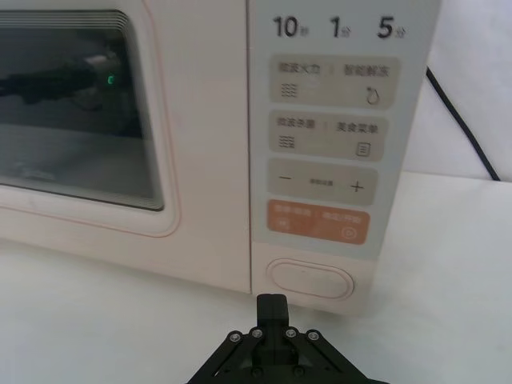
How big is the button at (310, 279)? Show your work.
Physical size ≈ 5.7 cm
Edge pixels: (267, 271), (353, 287)
Size in the image = √((353 - 267)² + (287 - 271)²) = 87 px
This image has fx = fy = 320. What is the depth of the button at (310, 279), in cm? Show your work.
Distance = focal length · physical size / size in the image = 320 · 5.7 / 87 = 21.0 cm
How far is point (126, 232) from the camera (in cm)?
24.3
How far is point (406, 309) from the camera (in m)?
0.243
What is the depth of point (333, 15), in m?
0.134
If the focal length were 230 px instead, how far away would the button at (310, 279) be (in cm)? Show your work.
Distance = focal length · physical size / size in the image = 230 · 5.7 / 87 = 15.1 cm
